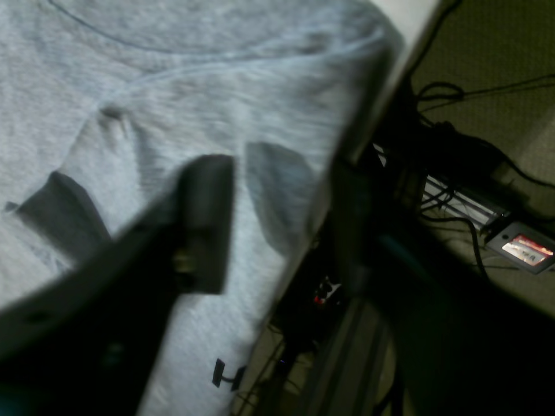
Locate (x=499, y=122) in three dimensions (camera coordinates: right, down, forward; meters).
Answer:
(0.494, -0.191, 0.702)

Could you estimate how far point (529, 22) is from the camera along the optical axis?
1.989 ft

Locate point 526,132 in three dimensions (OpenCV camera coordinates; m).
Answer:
(0.543, -0.166, 0.687)

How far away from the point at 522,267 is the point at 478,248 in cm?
10.5

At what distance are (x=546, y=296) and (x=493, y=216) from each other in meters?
0.308

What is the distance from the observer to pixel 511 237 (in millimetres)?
719

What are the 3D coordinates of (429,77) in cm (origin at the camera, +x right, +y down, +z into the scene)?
(34.7, -29.9, 72.1)

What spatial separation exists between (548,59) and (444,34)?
203 millimetres

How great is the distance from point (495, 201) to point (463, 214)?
69 millimetres

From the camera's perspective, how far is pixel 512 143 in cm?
70.9

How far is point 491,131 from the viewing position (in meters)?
0.716

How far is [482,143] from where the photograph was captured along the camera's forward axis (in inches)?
28.91

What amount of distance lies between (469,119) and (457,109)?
0.035 m

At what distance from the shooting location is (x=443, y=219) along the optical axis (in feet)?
2.639

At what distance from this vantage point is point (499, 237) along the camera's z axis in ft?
2.393

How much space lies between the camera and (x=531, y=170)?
0.716m

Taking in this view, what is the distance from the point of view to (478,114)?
2.337 ft
